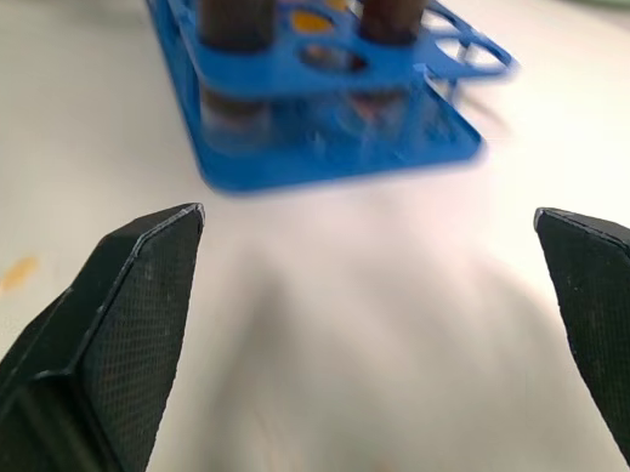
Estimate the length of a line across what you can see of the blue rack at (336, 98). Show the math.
Physical size ≈ 17.2 cm
Opposite edges: (157, 32), (477, 150)
Size in the image = sqrt((477 - 157)^2 + (150 - 32)^2) = 341 px
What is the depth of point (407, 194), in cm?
19.2
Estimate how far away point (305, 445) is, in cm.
11.3
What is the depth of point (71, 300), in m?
0.063
